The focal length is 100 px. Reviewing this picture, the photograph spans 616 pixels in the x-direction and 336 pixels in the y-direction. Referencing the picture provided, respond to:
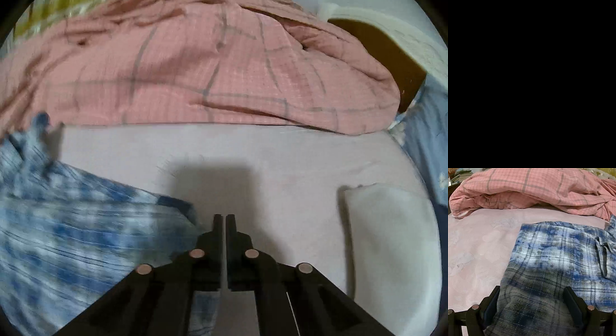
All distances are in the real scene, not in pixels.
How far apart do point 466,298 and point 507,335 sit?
7.6cm

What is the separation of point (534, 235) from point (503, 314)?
0.475 ft

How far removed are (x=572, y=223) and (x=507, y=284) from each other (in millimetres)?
234

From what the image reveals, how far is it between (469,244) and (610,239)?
35.2cm

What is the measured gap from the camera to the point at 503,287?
0.343 feet

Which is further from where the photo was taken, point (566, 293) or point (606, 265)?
point (606, 265)

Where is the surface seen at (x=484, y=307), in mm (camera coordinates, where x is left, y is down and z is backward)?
(41, 46, -68)

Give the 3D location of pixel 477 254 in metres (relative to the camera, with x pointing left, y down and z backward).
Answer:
(0.096, 0.002, -0.156)

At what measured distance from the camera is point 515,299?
9.2 centimetres

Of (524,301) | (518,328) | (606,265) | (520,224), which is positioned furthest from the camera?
(520,224)

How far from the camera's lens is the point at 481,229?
0.22 meters

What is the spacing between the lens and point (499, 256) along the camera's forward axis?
15.3 centimetres

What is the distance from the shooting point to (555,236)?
0.18 m

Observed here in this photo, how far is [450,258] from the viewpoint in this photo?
0.15m

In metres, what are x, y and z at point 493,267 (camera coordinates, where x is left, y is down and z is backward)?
(0.056, 0.022, -0.136)

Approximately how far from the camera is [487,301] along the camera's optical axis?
7.6 centimetres

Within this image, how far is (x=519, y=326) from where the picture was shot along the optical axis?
0.224ft

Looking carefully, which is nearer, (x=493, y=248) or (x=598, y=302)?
(x=598, y=302)

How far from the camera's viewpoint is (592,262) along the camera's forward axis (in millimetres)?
145

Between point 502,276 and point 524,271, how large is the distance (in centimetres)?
3.2

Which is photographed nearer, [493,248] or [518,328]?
[518,328]

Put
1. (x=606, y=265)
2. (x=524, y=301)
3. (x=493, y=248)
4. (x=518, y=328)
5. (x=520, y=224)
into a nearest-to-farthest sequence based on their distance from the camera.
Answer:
(x=518, y=328), (x=524, y=301), (x=606, y=265), (x=493, y=248), (x=520, y=224)

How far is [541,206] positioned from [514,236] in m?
0.21
